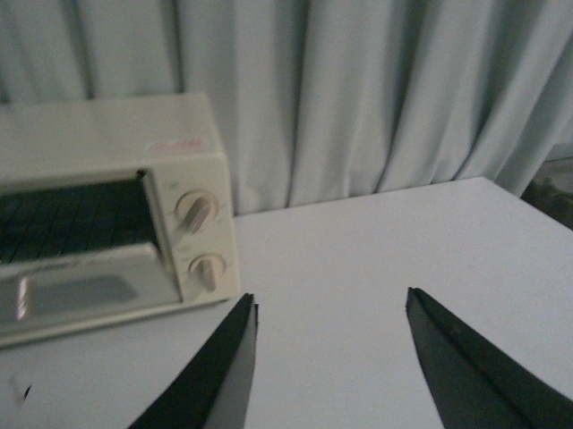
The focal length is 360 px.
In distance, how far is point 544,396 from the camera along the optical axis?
0.061 m

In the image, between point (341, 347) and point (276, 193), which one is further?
point (276, 193)

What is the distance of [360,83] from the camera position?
50.5 centimetres

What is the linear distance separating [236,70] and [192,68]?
5.5 centimetres

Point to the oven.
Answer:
[108, 143]

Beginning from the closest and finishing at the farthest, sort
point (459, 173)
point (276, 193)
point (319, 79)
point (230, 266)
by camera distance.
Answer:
point (230, 266)
point (319, 79)
point (276, 193)
point (459, 173)

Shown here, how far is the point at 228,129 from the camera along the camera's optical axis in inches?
19.48

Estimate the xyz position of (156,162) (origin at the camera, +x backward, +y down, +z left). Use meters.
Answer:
(-0.291, -0.046, 0.107)

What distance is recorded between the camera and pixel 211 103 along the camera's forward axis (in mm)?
468

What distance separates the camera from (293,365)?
37.2 centimetres

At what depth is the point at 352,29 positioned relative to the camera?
45.6cm

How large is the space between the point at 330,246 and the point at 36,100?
420 millimetres

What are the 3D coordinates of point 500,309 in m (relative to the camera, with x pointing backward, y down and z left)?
(-0.446, 0.115, -0.270)

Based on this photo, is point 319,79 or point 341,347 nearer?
point 341,347

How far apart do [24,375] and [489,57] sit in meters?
0.743

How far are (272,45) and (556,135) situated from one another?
0.558 metres

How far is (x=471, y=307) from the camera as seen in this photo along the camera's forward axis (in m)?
0.448

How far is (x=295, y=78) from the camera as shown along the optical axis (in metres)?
0.495
